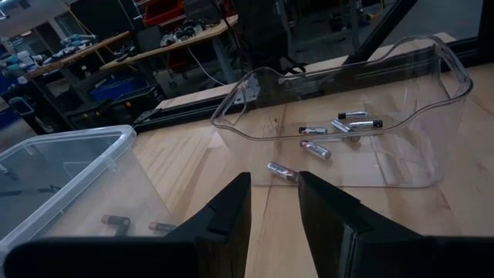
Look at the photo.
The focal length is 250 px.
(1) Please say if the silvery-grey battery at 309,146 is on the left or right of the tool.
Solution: right
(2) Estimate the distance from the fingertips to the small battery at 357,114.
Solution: 32.9 centimeters
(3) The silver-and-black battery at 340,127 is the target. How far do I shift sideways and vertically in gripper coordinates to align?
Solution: right 12.4 centimeters and down 5.0 centimeters
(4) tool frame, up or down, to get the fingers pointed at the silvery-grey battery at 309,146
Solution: down
